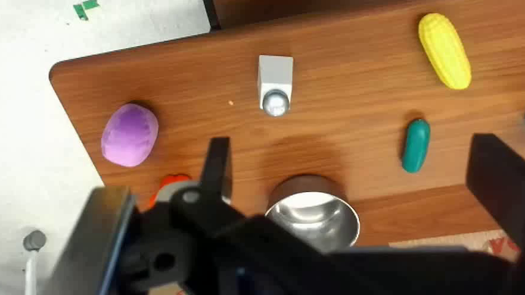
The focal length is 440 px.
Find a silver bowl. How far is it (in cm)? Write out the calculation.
Location: (309, 207)
Endpoints: (277, 186), (358, 235)
Size in pixels = sqrt((358 - 277)^2 + (235 - 186)^2) = 95 px
Physical size ≈ 12.8 cm
Distance from the camera = focal length * physical size / size in pixels = 440 * 12.8 / 95 = 59.3 cm
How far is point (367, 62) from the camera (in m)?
0.46
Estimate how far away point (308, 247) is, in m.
0.09
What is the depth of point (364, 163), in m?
0.54
